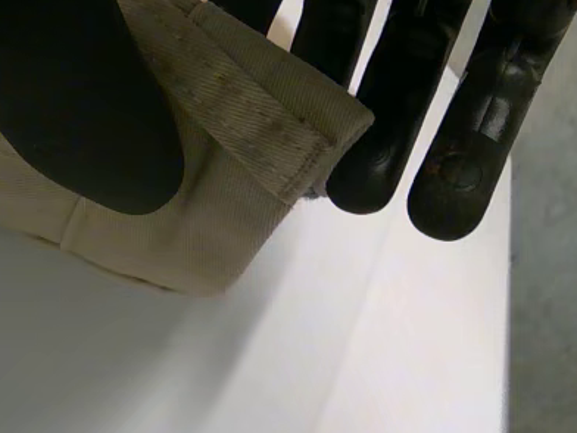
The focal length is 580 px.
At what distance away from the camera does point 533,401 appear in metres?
0.887

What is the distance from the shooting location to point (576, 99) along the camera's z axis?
25.62 inches

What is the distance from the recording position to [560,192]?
708 millimetres

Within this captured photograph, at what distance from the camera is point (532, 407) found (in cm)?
89.3

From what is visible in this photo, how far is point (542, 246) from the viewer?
75.1 cm

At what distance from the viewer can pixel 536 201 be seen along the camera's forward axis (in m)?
0.723
